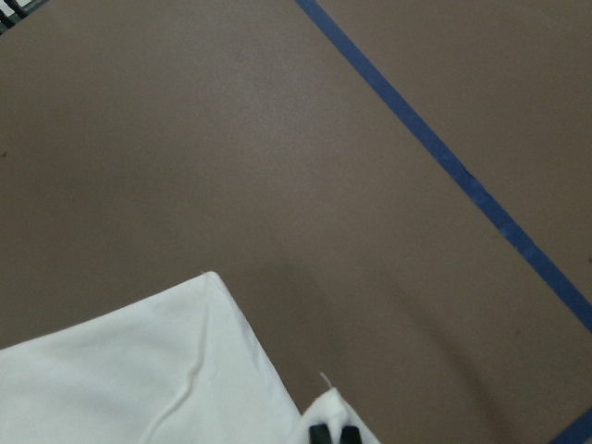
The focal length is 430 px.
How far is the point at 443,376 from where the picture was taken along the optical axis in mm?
222

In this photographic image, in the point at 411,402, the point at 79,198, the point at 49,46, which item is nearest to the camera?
the point at 411,402

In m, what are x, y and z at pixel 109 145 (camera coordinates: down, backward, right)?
(-0.047, -0.270, -0.118)

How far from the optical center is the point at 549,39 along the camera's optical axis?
0.840ft

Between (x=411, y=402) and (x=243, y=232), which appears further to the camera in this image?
(x=243, y=232)

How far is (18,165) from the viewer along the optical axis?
27.4cm

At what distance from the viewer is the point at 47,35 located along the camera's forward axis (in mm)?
293

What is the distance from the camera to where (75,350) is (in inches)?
9.54

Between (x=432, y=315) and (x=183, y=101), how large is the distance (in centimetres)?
19.7

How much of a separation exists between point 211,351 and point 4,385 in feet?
0.406

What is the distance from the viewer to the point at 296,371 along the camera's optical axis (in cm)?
22.9

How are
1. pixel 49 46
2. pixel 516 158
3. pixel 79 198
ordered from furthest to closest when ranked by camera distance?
pixel 49 46 > pixel 79 198 > pixel 516 158

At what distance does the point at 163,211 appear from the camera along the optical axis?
0.256 m

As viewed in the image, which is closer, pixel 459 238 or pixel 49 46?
pixel 459 238

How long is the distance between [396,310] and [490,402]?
65 millimetres

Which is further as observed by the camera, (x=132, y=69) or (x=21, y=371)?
(x=132, y=69)

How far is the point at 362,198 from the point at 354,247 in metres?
0.029

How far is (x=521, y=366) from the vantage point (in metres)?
0.220

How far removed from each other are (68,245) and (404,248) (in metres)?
0.199

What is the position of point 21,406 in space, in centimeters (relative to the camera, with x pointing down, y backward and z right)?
(10.5, -23.9, -15.5)

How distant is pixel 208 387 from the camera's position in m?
0.228

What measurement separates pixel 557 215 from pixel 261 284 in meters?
0.167

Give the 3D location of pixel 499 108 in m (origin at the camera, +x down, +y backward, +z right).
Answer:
(-0.066, -0.250, 0.118)
